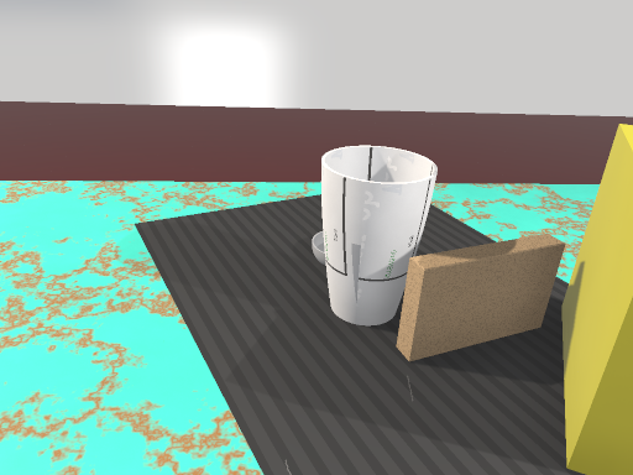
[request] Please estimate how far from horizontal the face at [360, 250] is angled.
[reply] 83°
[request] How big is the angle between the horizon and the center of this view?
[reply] 27°
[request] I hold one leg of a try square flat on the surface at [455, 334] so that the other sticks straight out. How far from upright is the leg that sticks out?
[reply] 90°
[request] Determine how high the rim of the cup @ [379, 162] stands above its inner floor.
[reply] 11.7 cm
